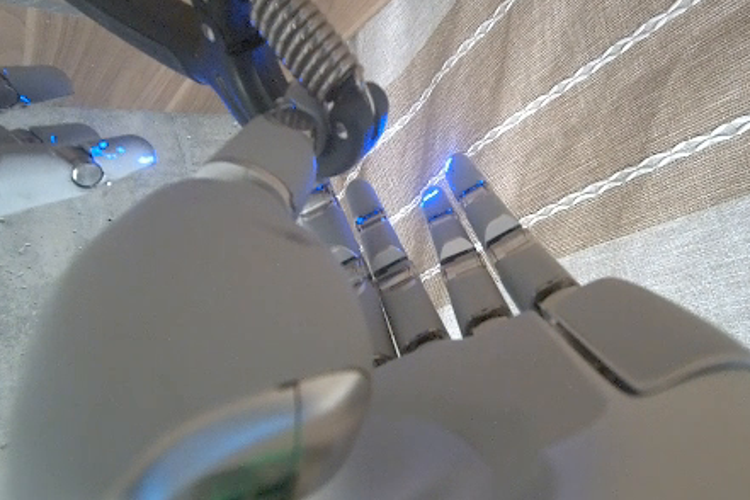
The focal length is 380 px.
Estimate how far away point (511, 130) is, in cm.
44.9
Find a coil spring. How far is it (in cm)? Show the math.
Pixel: (305, 41)
Opposite edges: (270, 47), (318, 9)
Size in the image = √((318 − 270)² + (47 − 9)²) = 61 px
True size ≈ 1.5 cm
Distance = focal length × true size / size in the image = 380 × 1.5 / 61 = 9.3 cm
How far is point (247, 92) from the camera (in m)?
0.12
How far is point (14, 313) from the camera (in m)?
0.49
